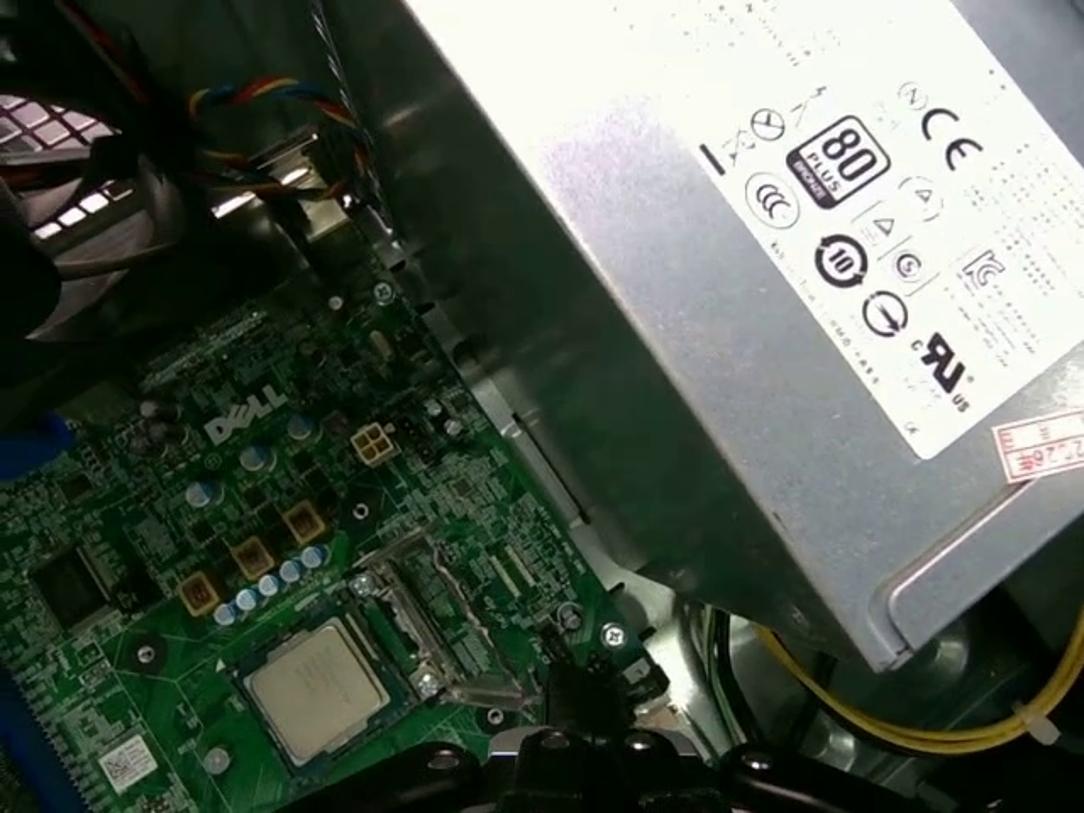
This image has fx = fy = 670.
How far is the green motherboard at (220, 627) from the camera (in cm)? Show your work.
Real size: about 15.9 cm
Endpoints: (43, 727), (517, 461)
Apparent size = sqrt((517 - 43)^2 + (727 - 461)^2) = 544 px
Distance from the camera = focal length * real size / apparent size = 670 * 15.9 / 544 = 19.6 cm
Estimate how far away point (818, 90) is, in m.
0.084
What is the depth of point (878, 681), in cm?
22.5
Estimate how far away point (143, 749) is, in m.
0.194
